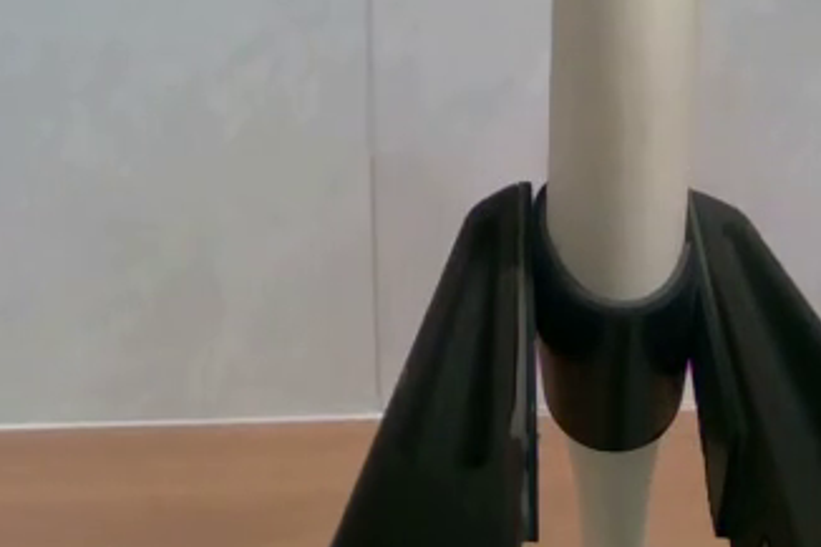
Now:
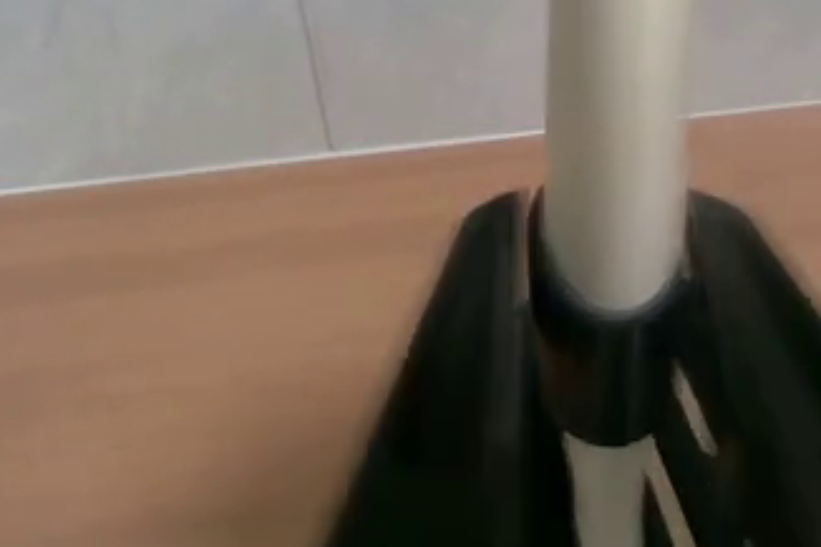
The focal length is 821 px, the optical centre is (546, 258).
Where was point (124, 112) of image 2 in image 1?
[199, 357]
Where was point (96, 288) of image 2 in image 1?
[162, 535]
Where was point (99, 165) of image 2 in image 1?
[166, 399]
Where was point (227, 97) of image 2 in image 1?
[292, 353]
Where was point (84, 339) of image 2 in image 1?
out of view
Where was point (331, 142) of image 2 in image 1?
[374, 399]
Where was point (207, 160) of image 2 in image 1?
[262, 404]
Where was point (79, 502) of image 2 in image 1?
out of view
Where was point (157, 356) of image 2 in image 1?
out of view
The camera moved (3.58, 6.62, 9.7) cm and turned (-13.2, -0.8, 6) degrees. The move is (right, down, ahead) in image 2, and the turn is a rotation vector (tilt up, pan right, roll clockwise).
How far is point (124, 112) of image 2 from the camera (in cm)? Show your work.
In image 1: (199, 357)
Lens distortion: small
Without the rotation = (199, 357) rotated by (13.2, 0.8, -6) degrees = (217, 202)
Parallax in x = 217 - 124 = 93 px
Pixels from centre = 217 - 546 = -329 px
Depth = (focal length * move right - pixels from centre * move ahead) / parallax = (821 * 3.58 - (-329) * 9.7) / 93 = (2939.18 - (-3191.3)) / 93 = 6130.48 / 93 = 65.9 cm
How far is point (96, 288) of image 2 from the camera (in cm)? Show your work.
In image 1: (162, 535)
Lens distortion: small
Without the rotation = (162, 535) rotated by (13.2, 0.8, -6) degrees = (215, 371)
Parallax in x = 215 - 96 = 119 px
Pixels from centre = 215 - 546 = -331 px
Depth = (focal length * move right - pixels from centre * move ahead) / parallax = (821 * 3.58 - (-331) * 9.7) / 119 = (2939.18 - (-3210.7)) / 119 = 6149.88 / 119 = 51.7 cm
